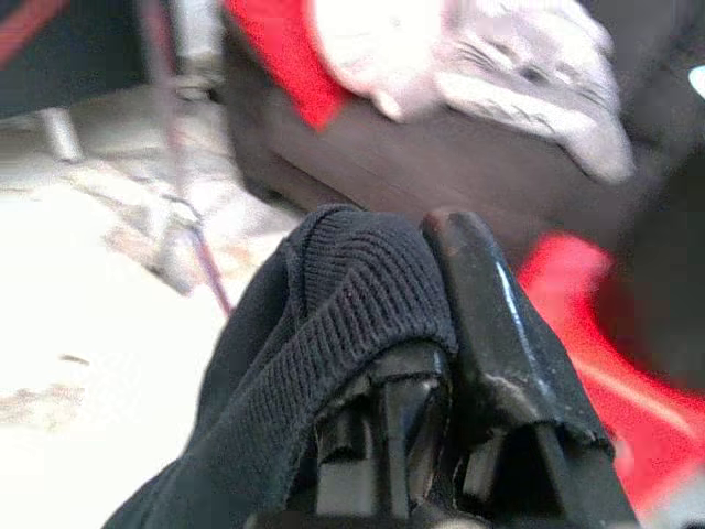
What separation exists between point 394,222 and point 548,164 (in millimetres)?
885

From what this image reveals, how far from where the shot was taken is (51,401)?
861mm

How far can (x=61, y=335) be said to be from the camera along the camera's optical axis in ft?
3.165

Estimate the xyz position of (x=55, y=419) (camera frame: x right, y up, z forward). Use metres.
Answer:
(-0.563, -0.311, 0.839)

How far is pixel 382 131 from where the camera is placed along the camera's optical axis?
92.7 cm

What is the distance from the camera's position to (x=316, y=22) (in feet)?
2.729

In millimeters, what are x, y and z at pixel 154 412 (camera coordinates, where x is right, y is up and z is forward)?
(-387, -308, 868)

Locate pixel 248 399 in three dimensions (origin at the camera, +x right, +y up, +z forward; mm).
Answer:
(-16, -22, 69)

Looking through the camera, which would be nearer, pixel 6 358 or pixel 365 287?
pixel 365 287

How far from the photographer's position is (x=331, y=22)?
0.826m

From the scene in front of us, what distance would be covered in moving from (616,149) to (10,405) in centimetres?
128.2

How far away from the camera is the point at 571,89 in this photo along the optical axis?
0.870 metres

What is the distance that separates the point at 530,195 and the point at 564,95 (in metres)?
0.224

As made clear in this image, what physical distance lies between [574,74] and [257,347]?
3.135 ft

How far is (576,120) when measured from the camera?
2.933 ft

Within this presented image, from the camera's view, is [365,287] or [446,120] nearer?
[365,287]

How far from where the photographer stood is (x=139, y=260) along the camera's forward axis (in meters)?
1.146

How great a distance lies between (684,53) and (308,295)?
1.254 m

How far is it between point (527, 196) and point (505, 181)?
0.164 feet

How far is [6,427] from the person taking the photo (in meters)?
0.819

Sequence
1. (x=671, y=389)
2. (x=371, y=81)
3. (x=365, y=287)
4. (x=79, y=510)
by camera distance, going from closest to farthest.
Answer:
(x=365, y=287) → (x=671, y=389) → (x=79, y=510) → (x=371, y=81)

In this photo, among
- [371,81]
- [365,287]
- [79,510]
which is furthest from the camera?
[371,81]
